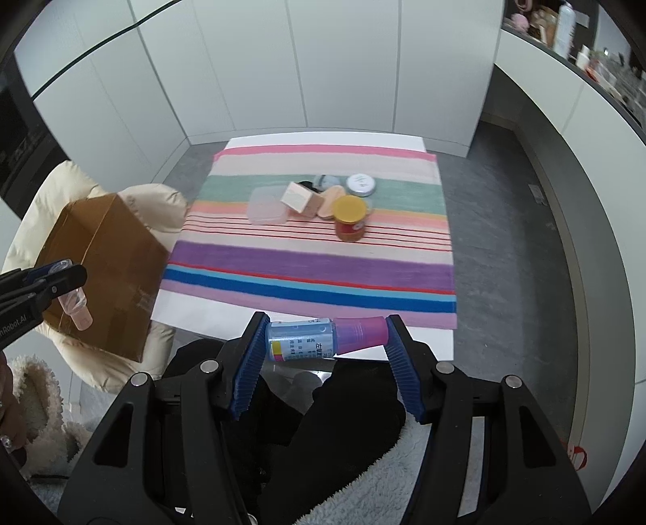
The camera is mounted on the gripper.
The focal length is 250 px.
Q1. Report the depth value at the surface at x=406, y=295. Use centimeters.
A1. 38.0 centimeters

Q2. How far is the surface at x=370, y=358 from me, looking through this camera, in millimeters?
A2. 340 millimeters

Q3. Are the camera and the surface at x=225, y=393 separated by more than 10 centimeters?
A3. Nope

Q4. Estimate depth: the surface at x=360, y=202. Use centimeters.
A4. 39.9 centimeters

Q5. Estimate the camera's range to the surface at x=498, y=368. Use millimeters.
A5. 664 millimeters

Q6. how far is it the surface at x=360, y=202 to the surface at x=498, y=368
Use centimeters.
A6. 79.5 centimeters

